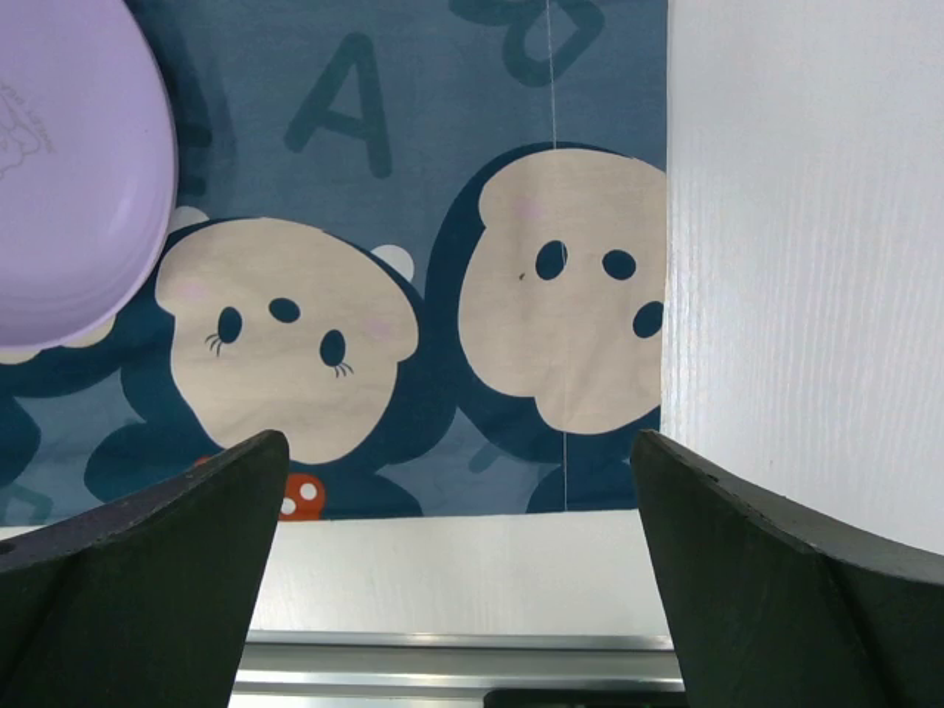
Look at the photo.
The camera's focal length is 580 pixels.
How far past the fingertips, in the pointing direction, is the plate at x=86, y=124? Round it. Spell it out. eighteen centimetres
Relative to my fingertips, how far to the side is the plate? Round it. Spell it out. left by eighteen centimetres
